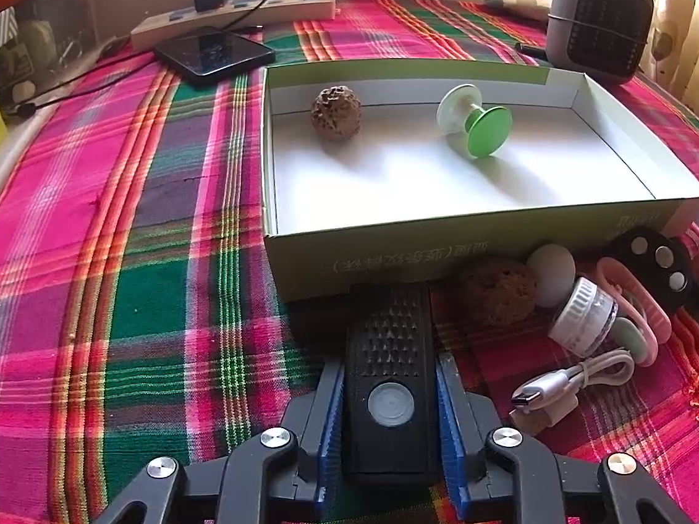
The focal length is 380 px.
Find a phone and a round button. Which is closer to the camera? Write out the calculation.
Phone: at (209, 55), depth ≈ 27.4 cm
Round button: at (390, 401), depth ≈ 10.3 cm
Compare the depths: 10.3 < 27.4
Closer to the camera: round button
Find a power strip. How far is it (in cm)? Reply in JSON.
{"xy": [305, 5], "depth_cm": 35.5}
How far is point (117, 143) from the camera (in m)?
0.204
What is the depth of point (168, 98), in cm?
24.0
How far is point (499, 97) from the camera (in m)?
0.251
